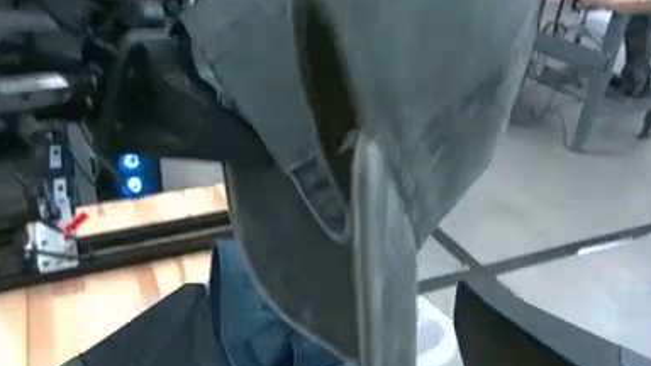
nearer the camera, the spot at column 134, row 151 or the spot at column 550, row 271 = the spot at column 134, row 151
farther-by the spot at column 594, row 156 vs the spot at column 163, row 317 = 324.0 cm
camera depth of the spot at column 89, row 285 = 71.0 cm
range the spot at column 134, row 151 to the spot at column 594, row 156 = 349.0 cm
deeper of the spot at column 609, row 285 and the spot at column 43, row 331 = the spot at column 609, row 285
